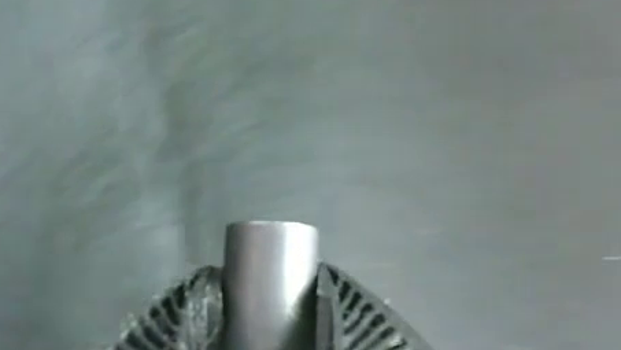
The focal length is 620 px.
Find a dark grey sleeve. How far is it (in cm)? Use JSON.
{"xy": [262, 312], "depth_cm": 12.3}
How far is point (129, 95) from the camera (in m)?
0.206
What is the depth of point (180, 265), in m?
0.197
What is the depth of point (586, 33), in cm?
32.2
